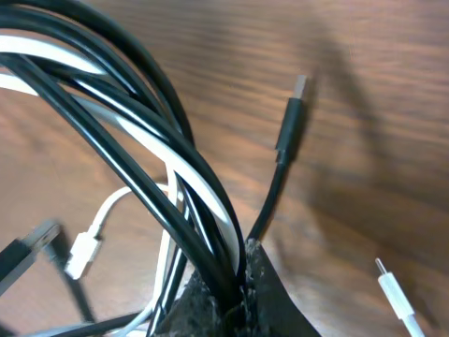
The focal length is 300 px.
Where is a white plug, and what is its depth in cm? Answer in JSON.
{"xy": [86, 244], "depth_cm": 19.4}
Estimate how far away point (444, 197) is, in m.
0.132
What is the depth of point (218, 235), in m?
0.081
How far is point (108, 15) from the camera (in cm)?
23.9
